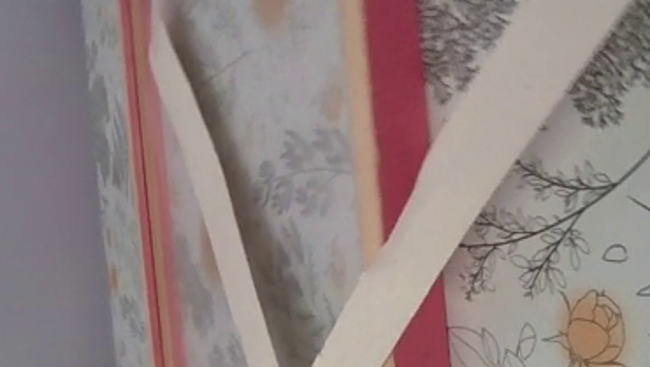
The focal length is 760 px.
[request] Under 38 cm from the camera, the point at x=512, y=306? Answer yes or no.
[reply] yes
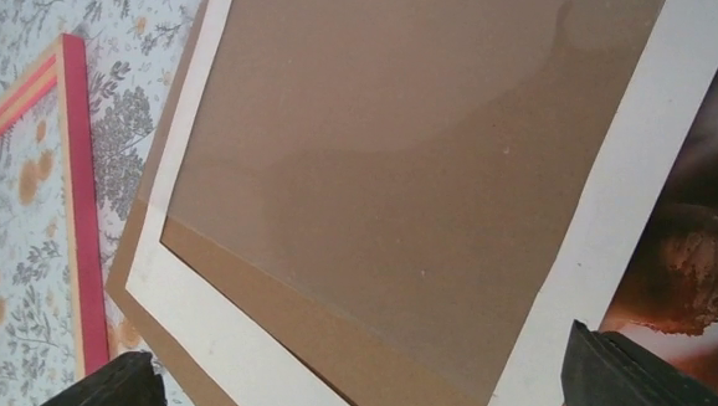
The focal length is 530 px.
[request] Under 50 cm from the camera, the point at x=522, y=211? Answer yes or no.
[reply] yes
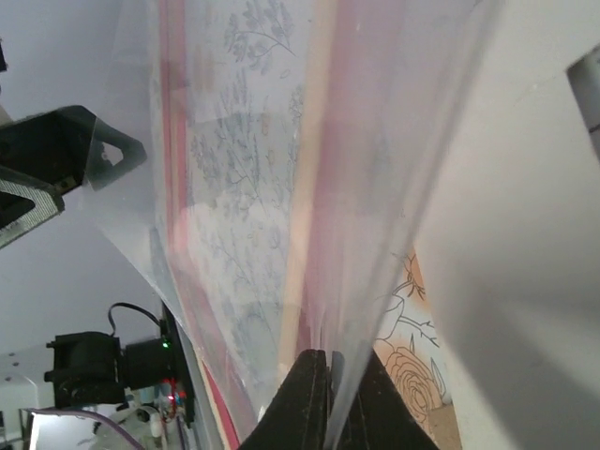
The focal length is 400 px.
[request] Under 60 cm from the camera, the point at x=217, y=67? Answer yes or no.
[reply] yes
